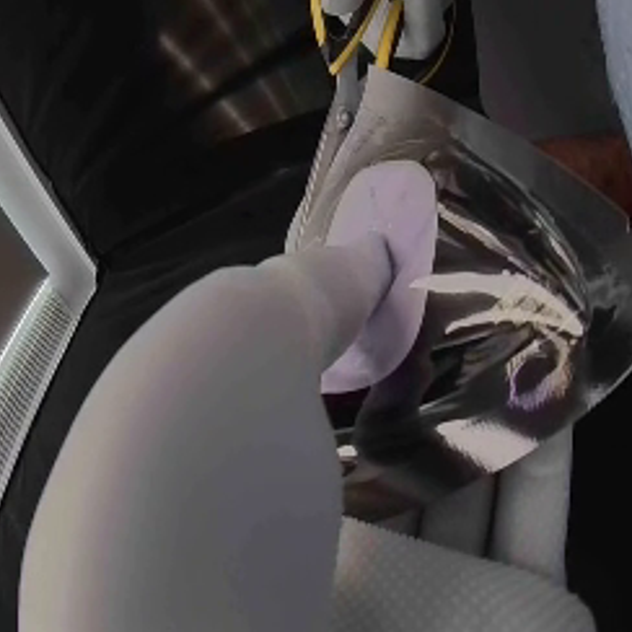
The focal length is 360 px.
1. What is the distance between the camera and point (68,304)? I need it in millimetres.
Roughly 1362 millimetres from the viewpoint.
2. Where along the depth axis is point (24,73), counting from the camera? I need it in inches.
I'd say 38.6 inches.
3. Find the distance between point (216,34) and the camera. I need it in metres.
Its depth is about 0.949 metres.
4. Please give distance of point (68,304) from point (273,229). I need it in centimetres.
About 101.1 centimetres apart.
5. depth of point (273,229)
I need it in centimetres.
Depth: 117.0 centimetres.
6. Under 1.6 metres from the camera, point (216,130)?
Yes.
